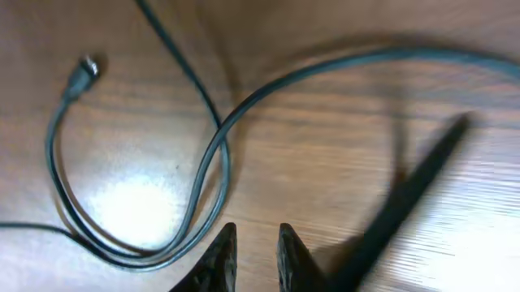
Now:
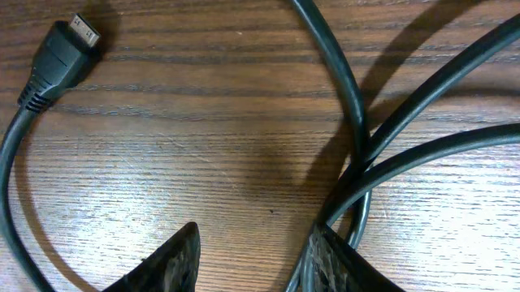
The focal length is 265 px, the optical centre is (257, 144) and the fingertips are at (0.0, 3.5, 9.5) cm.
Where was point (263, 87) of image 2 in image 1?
[171, 96]
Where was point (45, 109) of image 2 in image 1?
[73, 102]
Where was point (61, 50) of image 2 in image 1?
[80, 74]
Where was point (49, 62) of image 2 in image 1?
[75, 80]
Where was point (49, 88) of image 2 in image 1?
[75, 91]
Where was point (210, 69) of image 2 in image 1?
[147, 86]
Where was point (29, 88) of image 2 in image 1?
[66, 91]
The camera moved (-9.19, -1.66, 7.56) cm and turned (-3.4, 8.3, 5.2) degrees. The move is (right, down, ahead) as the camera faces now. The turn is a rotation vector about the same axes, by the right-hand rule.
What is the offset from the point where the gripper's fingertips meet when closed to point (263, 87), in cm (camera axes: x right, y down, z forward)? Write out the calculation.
Same point in image 1: (171, 96)
Lens distortion: small
Corrected for the turn = (171, 96) rotated by (3.4, -8.3, -5.2) degrees = (120, 86)
Shift in x = 120 - 263 = -143 px
Pixels from centre = 120 - 257 = -137 px
Depth = (focal length × move right - pixels from centre × move ahead) / shift = (265 × (-9.19) - (-137) × 7.56) / (-143) = (-2435.35 - (-1035.72)) / (-143) = -1399.63 / (-143) = 9.8 cm
Right of the camera = (x - centre x) × depth / focal length = (263 - 257) × 9.8 / 265 = 0.2 cm
Down from the camera = (y - centre y) × depth / focal length = (87 - 144) × 9.8 / 265 = -2.1 cm
From the fingertips = (right, down, depth) - fingertips = (0.2, -2.1, 9.8) - (0.0, 3.5, 9.5) = (0.2, -5.6, 0.3) cm
Between the fingers? no
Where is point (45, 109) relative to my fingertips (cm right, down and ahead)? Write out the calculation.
Same point in image 1: (73, 102)
Lens distortion: too large to triangulate
Depth ≈ 11.3 cm
Right of the camera ≈ -9.2 cm
Down from the camera ≈ -1.5 cm
From the fingertips = (right, down, depth) - fingertips = (-9.2, -1.5, 11.3) - (0.0, 3.5, 9.5) = (-9.2, -5.0, 1.8) cm
Between the fingers? no
